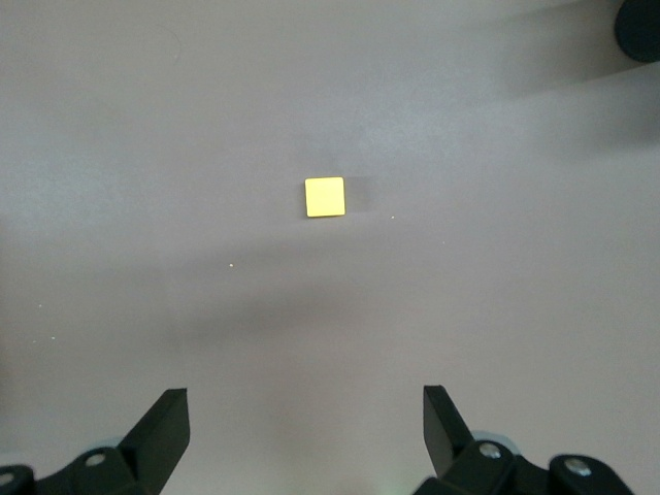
Operator: Where in the image do you see the block, and how far from the camera (in inches)? Answer 'None' if you can't see it.
Robot: (325, 197), 20.7 in
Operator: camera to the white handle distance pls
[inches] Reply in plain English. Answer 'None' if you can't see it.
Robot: None
